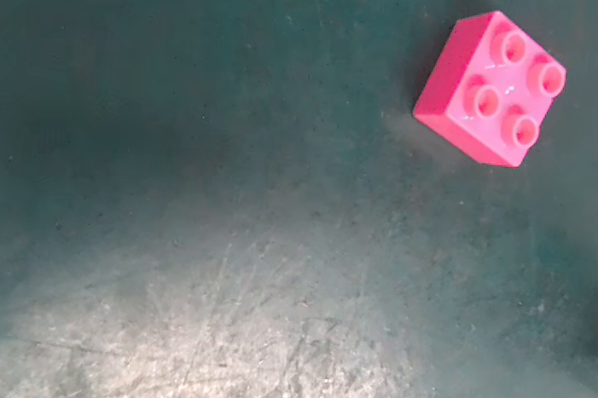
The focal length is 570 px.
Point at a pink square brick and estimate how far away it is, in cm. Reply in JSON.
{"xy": [498, 80], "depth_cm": 16.6}
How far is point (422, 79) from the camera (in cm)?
17.7
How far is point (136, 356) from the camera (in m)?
0.166
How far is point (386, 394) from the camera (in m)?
0.196
